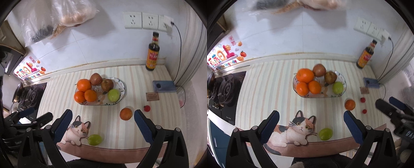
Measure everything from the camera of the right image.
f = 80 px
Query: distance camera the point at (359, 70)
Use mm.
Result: 484 millimeters.
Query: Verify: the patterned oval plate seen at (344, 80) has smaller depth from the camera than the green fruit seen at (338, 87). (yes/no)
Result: No.
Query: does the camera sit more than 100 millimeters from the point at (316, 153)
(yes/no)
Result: Yes.
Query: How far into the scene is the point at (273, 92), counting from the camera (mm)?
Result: 389 millimeters.
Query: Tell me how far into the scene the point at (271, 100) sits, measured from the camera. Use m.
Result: 0.367 meters.
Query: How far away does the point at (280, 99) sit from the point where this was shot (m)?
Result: 0.374 meters.
